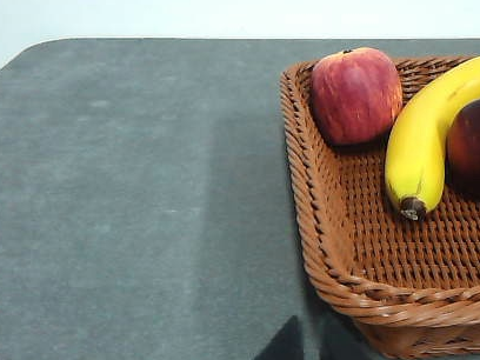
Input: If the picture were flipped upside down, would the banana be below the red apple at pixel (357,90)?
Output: no
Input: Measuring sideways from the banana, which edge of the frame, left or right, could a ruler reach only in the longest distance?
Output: left
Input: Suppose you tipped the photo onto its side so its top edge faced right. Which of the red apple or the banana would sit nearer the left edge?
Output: the banana
